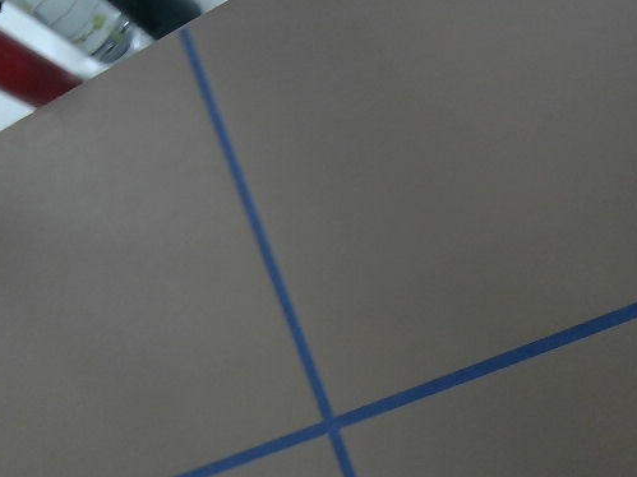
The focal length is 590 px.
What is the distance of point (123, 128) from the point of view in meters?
0.568

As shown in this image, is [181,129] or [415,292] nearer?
[415,292]

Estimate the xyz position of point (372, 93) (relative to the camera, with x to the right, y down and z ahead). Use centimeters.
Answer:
(4.4, -12.0, 49.2)

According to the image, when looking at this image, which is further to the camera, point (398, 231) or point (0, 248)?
point (0, 248)

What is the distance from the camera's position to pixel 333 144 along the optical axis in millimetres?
496

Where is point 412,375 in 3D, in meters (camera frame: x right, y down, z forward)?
(0.071, 0.103, 0.443)

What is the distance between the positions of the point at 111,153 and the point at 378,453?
0.363 metres

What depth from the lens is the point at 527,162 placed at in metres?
0.442

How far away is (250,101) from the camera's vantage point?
1.733 ft

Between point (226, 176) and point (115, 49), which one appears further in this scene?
point (115, 49)

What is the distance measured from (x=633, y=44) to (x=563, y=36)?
1.96 inches

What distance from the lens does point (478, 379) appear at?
42.7 cm

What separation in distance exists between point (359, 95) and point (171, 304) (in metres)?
0.241

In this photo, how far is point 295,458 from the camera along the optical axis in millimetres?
461

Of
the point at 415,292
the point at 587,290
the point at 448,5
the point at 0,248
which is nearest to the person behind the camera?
the point at 587,290

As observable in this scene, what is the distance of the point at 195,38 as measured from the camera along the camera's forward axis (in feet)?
1.830

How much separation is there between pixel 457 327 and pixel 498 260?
0.190ft

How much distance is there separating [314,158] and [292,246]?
0.251 feet

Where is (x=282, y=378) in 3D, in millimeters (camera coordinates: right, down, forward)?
(-29, 112, 475)

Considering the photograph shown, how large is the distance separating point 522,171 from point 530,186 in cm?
1.3

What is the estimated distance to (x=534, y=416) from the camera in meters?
0.411

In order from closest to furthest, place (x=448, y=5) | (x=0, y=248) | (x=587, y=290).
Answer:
1. (x=587, y=290)
2. (x=448, y=5)
3. (x=0, y=248)

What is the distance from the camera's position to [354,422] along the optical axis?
0.451m
